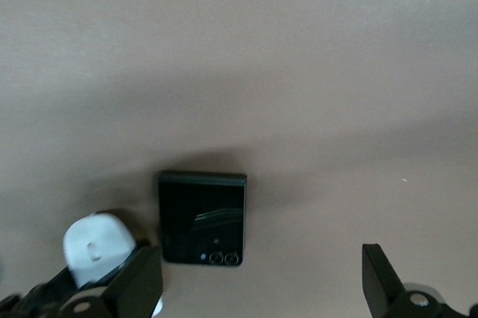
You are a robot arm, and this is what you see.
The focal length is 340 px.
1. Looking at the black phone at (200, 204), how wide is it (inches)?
2.7
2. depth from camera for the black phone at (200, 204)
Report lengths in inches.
10.9
